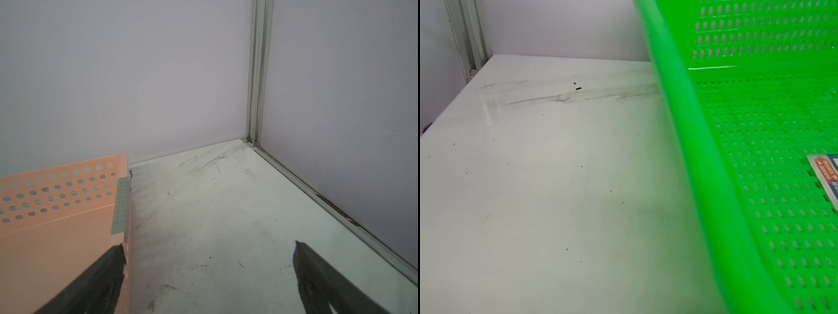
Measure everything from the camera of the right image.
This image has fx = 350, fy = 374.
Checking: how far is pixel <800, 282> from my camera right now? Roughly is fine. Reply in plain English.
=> Seen from the camera, pixel <800, 282> lies at a depth of 208 mm.
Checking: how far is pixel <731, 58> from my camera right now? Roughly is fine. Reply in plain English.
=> Seen from the camera, pixel <731, 58> lies at a depth of 352 mm.
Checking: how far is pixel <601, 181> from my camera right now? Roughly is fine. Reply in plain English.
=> Seen from the camera, pixel <601, 181> lies at a depth of 272 mm.
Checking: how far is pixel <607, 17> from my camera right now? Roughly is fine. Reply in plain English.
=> Seen from the camera, pixel <607, 17> lies at a depth of 431 mm.
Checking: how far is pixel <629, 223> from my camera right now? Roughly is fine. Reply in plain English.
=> Seen from the camera, pixel <629, 223> lies at a depth of 240 mm.
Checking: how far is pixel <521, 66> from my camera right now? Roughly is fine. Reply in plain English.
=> Seen from the camera, pixel <521, 66> lies at a depth of 428 mm.
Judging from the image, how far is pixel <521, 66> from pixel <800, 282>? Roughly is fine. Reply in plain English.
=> Taking depth into account, pixel <521, 66> and pixel <800, 282> are 357 mm apart.
